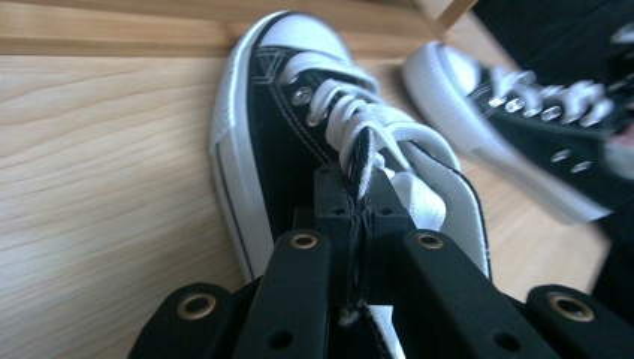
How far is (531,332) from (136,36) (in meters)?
0.192

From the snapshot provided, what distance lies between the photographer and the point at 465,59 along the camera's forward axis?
10.37 inches

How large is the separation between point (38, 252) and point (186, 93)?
9.7 cm

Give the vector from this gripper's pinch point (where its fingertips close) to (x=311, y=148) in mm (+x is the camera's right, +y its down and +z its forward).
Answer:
(-12, -21, 29)

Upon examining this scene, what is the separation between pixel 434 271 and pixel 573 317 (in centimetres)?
2.2

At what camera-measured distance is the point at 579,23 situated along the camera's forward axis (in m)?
0.995

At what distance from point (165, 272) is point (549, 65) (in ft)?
4.332

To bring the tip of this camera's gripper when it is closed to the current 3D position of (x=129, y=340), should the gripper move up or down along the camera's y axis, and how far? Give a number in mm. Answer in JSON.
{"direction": "down", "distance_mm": 46}

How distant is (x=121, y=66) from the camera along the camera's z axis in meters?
0.160

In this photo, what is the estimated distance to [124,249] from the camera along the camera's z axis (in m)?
0.121

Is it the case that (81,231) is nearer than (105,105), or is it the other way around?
(81,231)

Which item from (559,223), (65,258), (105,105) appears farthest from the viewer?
(559,223)

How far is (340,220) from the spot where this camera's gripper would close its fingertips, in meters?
0.035

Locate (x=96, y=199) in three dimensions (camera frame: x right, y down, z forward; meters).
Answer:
(-0.085, 0.008, 0.125)

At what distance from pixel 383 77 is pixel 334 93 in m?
0.149

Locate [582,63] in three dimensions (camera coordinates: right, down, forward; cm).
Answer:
(83.3, -36.5, 101.1)

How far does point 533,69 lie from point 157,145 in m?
1.300

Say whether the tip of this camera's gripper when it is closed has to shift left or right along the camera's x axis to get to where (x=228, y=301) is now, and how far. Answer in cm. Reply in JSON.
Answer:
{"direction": "left", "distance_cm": 2.5}

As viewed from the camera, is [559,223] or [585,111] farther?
[559,223]

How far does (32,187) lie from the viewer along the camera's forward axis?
11.7cm

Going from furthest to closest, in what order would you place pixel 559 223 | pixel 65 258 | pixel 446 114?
pixel 559 223 → pixel 446 114 → pixel 65 258

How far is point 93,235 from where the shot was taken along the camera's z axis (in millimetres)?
118

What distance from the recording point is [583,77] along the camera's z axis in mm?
1018

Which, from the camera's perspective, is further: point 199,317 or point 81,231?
point 81,231

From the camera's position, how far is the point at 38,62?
5.53 inches

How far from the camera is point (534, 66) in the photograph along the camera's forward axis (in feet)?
3.589

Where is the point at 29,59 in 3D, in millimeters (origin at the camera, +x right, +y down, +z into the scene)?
(-124, -52, 139)
